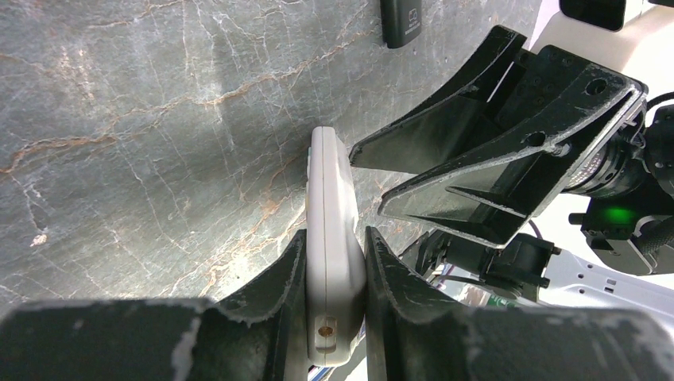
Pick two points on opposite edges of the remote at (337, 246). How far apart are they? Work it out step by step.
Physical size: about 1.9 cm
Opposite edges: (306, 246), (360, 246)
Size in pixels = 360 - 306 = 54 px
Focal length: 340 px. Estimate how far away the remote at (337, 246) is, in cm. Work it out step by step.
Depth = focal length * physical size / size in pixels = 340 * 1.9 / 54 = 12.0 cm
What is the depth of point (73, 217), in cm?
12.2
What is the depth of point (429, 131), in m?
0.21
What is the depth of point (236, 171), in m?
0.17
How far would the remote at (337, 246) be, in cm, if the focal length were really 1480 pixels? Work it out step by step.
Depth = focal length * physical size / size in pixels = 1480 * 1.9 / 54 = 52.1 cm
